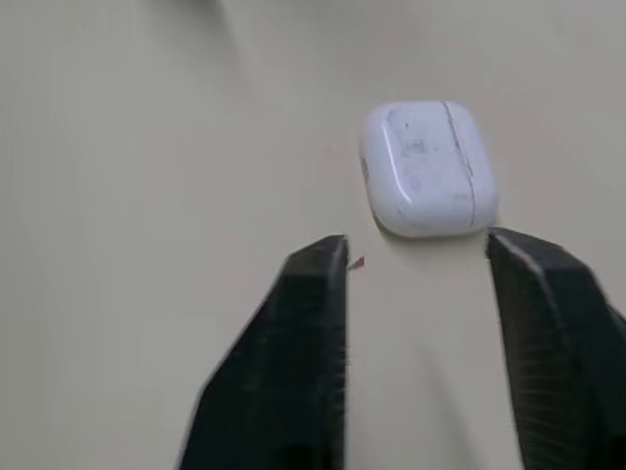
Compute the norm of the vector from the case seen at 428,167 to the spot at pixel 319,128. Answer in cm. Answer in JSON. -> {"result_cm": 4.6}
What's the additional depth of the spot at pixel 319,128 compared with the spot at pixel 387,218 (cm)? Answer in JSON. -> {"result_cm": 2.9}
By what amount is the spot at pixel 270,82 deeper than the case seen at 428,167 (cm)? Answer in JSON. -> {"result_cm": 3.2}
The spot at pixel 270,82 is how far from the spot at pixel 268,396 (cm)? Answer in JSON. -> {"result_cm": 17.6}
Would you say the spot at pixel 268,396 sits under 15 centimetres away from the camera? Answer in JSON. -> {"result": true}
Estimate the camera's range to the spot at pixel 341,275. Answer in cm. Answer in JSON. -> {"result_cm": 8.2}
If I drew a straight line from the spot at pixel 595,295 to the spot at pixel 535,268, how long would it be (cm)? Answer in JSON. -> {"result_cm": 0.8}
